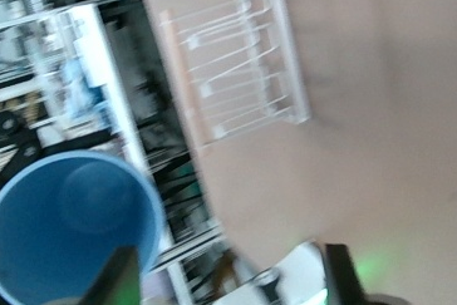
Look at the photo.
forward distance from the gripper tips along the gripper's pointing direction to the small light-blue plastic cup: 3in
the small light-blue plastic cup sideways correction: Left: 3in
